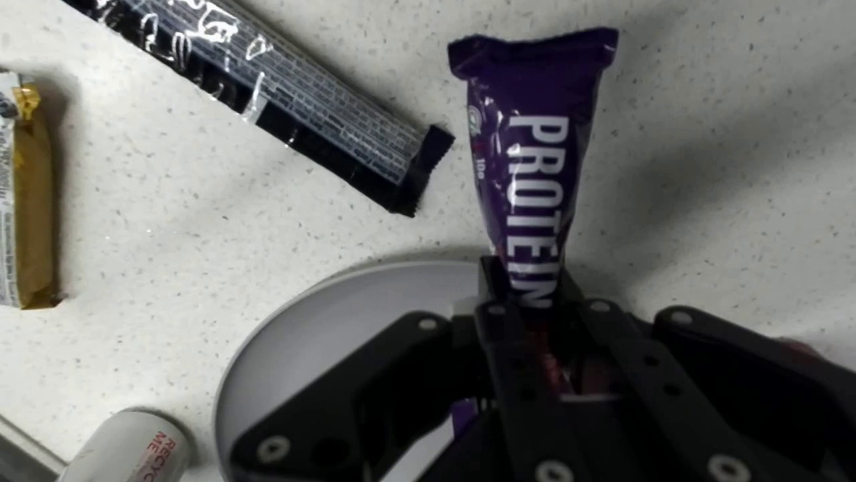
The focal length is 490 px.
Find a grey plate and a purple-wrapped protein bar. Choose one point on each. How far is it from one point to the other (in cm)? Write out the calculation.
Grey plate: at (340, 313), depth ≈ 26.4 cm
Purple-wrapped protein bar: at (533, 79), depth ≈ 12.3 cm
Offset in the image plane ≈ 11.1 cm
Depth offset = 26.4 − 12.3 = 14.1 cm
Straight-line distance = √(offset in the image plane² + depth offset²) = √(11.1² + 14.1²) = 17.9 cm
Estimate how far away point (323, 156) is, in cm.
21.5
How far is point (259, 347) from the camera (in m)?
0.26
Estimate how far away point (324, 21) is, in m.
0.21
